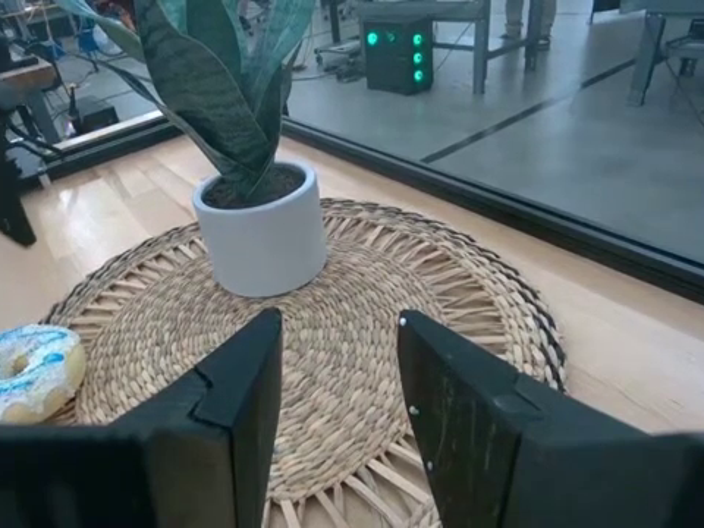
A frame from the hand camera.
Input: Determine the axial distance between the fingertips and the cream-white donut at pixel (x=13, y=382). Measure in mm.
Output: 149 millimeters
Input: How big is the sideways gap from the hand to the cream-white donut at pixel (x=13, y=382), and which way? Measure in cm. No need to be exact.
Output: Left: 18 centimeters
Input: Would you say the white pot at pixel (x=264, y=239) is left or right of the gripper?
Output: Left
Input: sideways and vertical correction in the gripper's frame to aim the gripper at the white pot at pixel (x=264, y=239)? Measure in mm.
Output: Left: 33 millimeters, down: 49 millimeters
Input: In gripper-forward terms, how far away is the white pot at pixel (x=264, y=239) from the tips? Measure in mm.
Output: 227 millimeters
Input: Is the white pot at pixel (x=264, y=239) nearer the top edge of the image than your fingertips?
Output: Yes
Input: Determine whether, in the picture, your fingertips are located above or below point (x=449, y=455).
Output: Above
